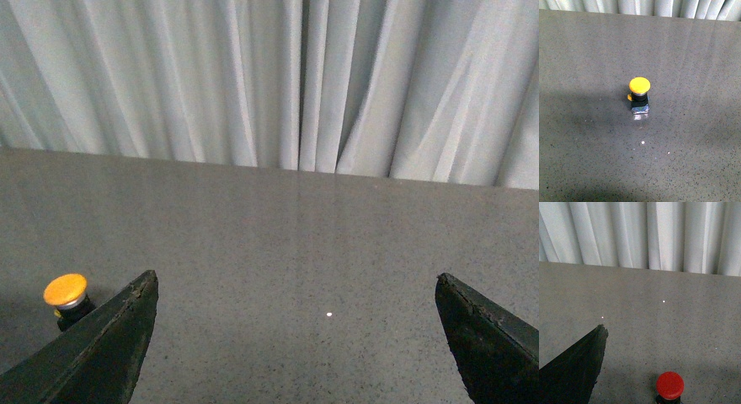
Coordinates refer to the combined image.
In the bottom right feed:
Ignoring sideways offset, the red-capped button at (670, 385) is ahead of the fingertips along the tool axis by 8.1 centimeters.
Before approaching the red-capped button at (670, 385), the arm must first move 0.1 centimeters left and 16.6 centimeters down.
